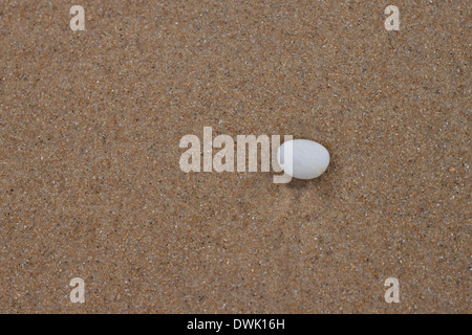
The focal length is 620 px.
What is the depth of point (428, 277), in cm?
34.4
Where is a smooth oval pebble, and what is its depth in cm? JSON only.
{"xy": [303, 158], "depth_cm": 34.3}
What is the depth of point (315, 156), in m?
0.344
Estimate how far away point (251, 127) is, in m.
0.361
